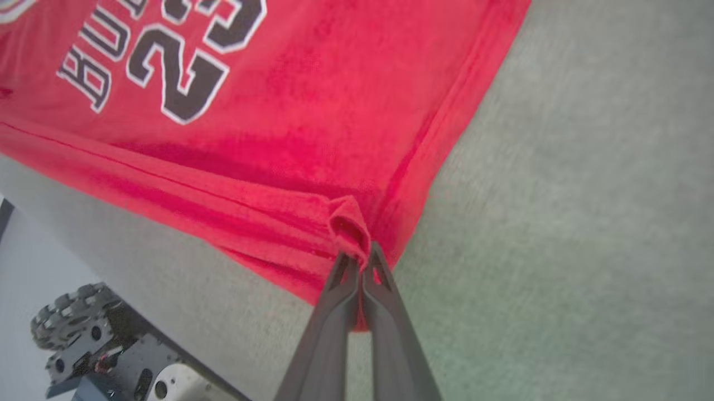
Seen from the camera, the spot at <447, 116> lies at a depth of 5.0 inches.
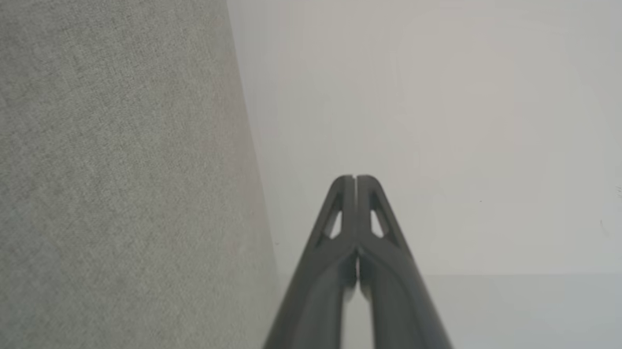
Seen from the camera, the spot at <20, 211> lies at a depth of 6.4 inches.
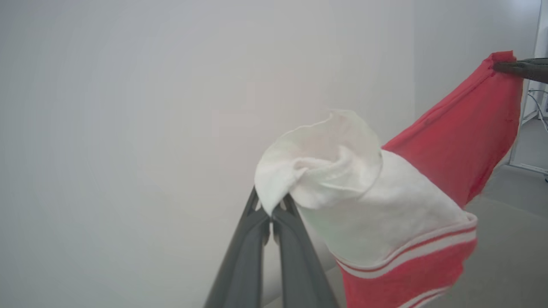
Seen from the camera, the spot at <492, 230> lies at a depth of 21.4 inches.
